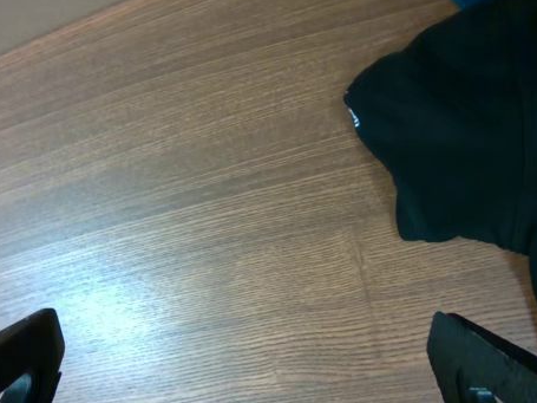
I need to line up with the fabric at (491,109). How far sideways? Reply in plain English. -> To be in line with the fabric at (491,109), the fingertips should slide 16cm to the right.
Question for the scene: gripper goes 50cm ahead in its facing direction — is the fabric at (491,109) still beyond it? (yes/no) -> No
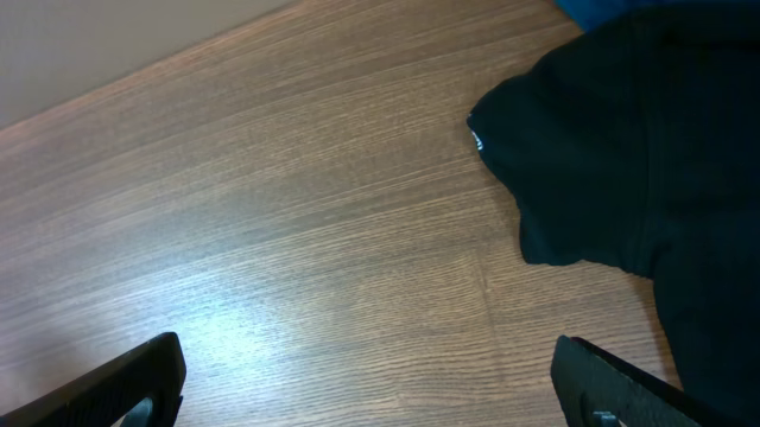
I need to line up with the fabric at (615,132). How far sideways? Reply in plain English. -> To be in line with the fabric at (615,132), the fingertips should slide 16cm to the right.
Question for the scene: gripper goes 38cm ahead in its facing direction — is the fabric at (615,132) still beyond it? (yes/no) -> No
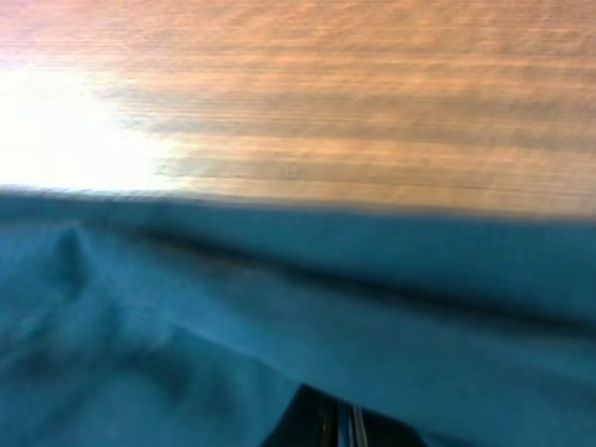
I need to line up with the navy cloth at (170,318). How far sideways? Reply in plain English. -> To be in line with the navy cloth at (170,318), the fingertips should slide 5cm to the left.
Question for the scene: gripper goes 5cm ahead in its facing direction — is the navy cloth at (170,318) still beyond it? (yes/no) -> No
